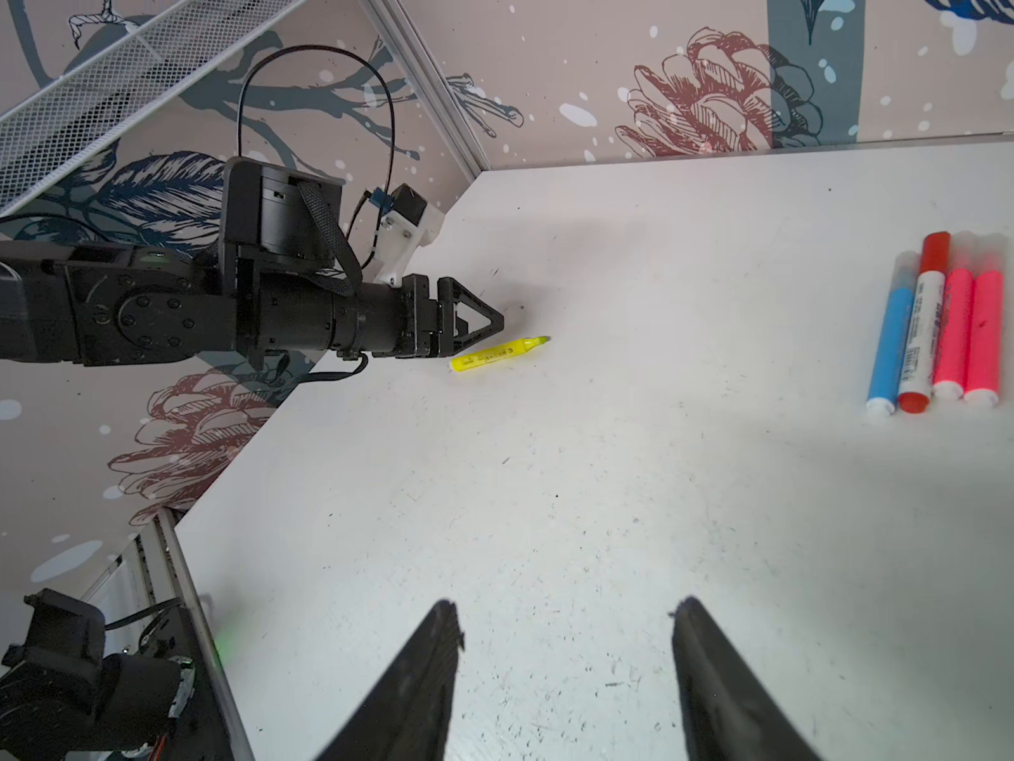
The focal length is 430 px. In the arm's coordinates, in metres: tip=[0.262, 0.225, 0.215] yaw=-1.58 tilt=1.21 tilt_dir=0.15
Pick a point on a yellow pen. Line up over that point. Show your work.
Yellow pen: at (496, 354)
Spot straight below the gripper: (704, 706)
Offset right in the image ≈ -0.159 m
Offset up in the image ≈ 0.302 m
Image right, in the arm's axes = (cos(yaw), sin(yaw)) = (cos(-1.58), sin(-1.58)) = (-0.009, -1.000)
Image up, in the arm's axes = (-sin(yaw), cos(yaw)) = (1.000, -0.009)
Move = offset right · image right + offset up · image up = -0.159 · (-0.009, -1.000) + 0.302 · (1.000, -0.009) = (0.303, 0.156) m
Goal = tip + move = (0.262, 0.225) + (0.303, 0.156) = (0.565, 0.381) m
Length of the move = √(0.303² + 0.156²) = 0.341 m
Lined up before moving (within 0.02 m)? 0.341 ≥ 0.02, so no
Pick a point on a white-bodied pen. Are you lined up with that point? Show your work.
White-bodied pen: at (921, 323)
Spot straight below the gripper: (704, 706)
Offset right in the image ≈ 0.190 m
Offset up in the image ≈ 0.187 m
Image right, in the arm's axes = (cos(yaw), sin(yaw)) = (cos(-1.58), sin(-1.58)) = (-0.009, -1.000)
Image up, in the arm's axes = (-sin(yaw), cos(yaw)) = (1.000, -0.009)
Move = offset right · image right + offset up · image up = 0.190 · (-0.009, -1.000) + 0.187 · (1.000, -0.009) = (0.185, -0.192) m
Goal = tip + move = (0.262, 0.225) + (0.185, -0.192) = (0.447, 0.033) m
Length of the move = √(0.185² + (-0.192)²) = 0.267 m
Lined up (within 0.02 m)? 0.267 ≥ 0.02, so no
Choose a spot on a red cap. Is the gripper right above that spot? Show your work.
Red cap: at (935, 250)
Spot straight below the gripper: (704, 706)
Offset right in the image ≈ 0.226 m
Offset up in the image ≈ 0.244 m
Image right, in the arm's axes = (cos(yaw), sin(yaw)) = (cos(-1.58), sin(-1.58)) = (-0.009, -1.000)
Image up, in the arm's axes = (-sin(yaw), cos(yaw)) = (1.000, -0.009)
Move = offset right · image right + offset up · image up = 0.226 · (-0.009, -1.000) + 0.244 · (1.000, -0.009) = (0.242, -0.228) m
Goal = tip + move = (0.262, 0.225) + (0.242, -0.228) = (0.504, -0.003) m
Length of the move = √(0.242² + (-0.228)²) = 0.332 m
Lined up (within 0.02 m)? 0.332 ≥ 0.02, so no
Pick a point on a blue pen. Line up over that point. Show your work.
Blue pen: at (889, 342)
Spot straight below the gripper: (704, 706)
Offset right in the image ≈ 0.169 m
Offset up in the image ≈ 0.183 m
Image right, in the arm's axes = (cos(yaw), sin(yaw)) = (cos(-1.58), sin(-1.58)) = (-0.009, -1.000)
Image up, in the arm's axes = (-sin(yaw), cos(yaw)) = (1.000, -0.009)
Move = offset right · image right + offset up · image up = 0.169 · (-0.009, -1.000) + 0.183 · (1.000, -0.009) = (0.181, -0.171) m
Goal = tip + move = (0.262, 0.225) + (0.181, -0.171) = (0.443, 0.054) m
Length of the move = √(0.181² + (-0.171)²) = 0.249 m
Lined up before moving (within 0.02 m)? 0.249 ≥ 0.02, so no
